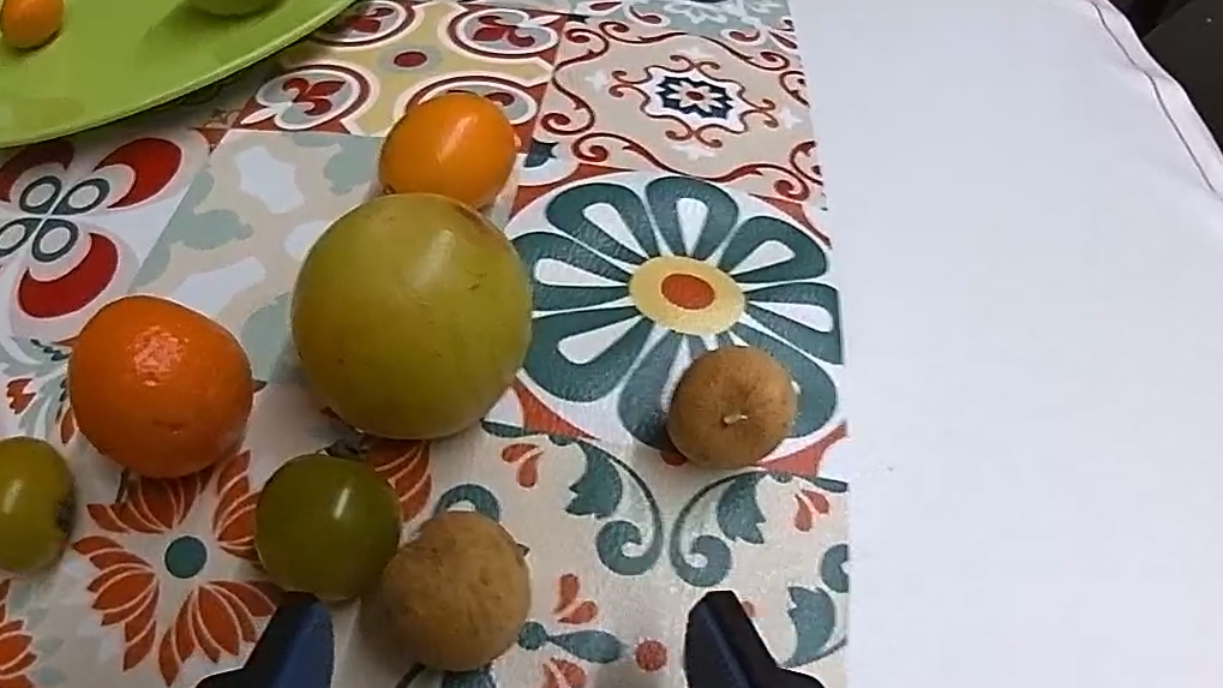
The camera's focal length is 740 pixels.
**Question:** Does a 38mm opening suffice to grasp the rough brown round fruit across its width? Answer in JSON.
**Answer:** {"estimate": true}

